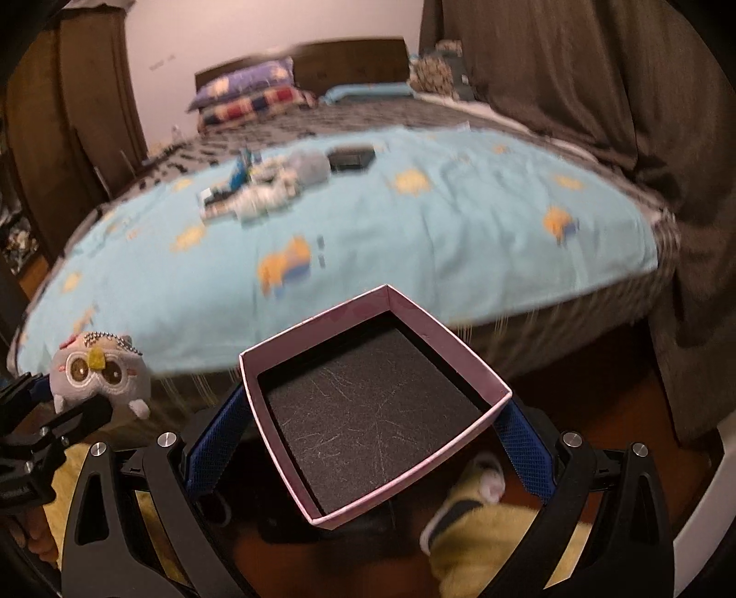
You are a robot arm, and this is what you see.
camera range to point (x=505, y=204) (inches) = 11
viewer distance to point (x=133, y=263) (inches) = 11
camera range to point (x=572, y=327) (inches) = 11
